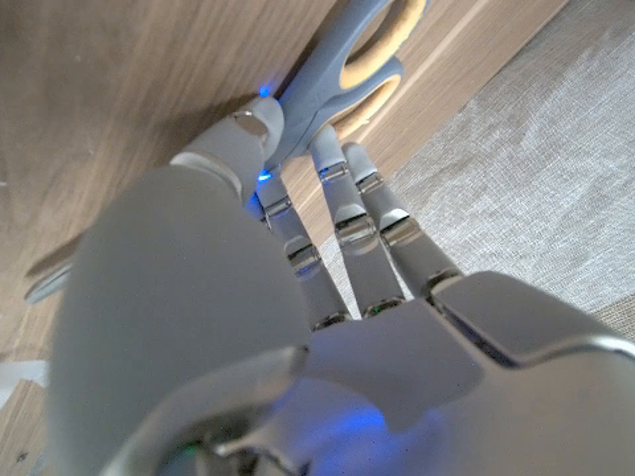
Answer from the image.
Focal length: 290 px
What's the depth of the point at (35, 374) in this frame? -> About 11.7 centimeters from the camera.
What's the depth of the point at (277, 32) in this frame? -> About 7.7 centimeters from the camera.
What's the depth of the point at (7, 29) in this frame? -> About 4.4 centimeters from the camera.
